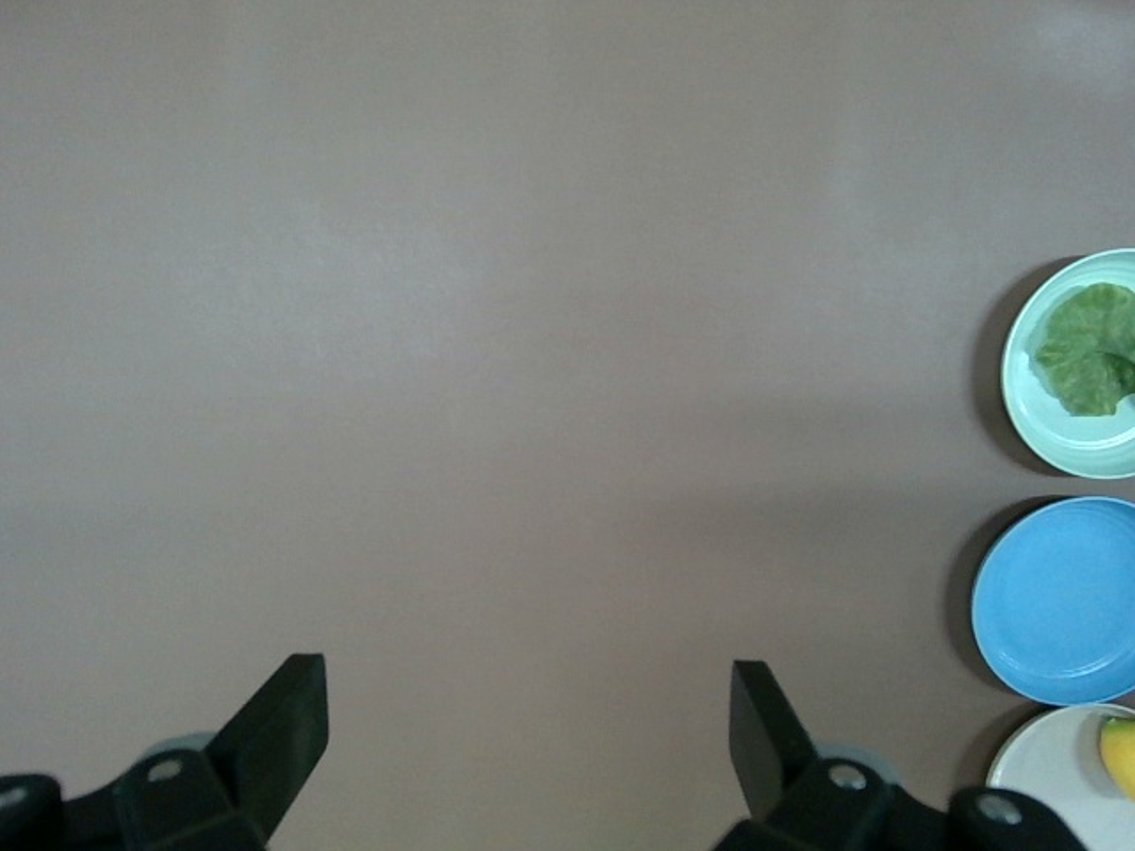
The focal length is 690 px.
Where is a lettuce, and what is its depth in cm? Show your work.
Pixel: (1086, 348)
Endpoints: (1083, 288), (1083, 415)
Span in the image = 415 − 288 = 127 px
True span ≈ 11.2 cm
Depth = focal length × true span / span in the image = 690 × 11.2 / 127 = 60.9 cm
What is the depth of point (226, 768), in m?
0.117
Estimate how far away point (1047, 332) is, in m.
0.595
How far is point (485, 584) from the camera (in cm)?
62.6
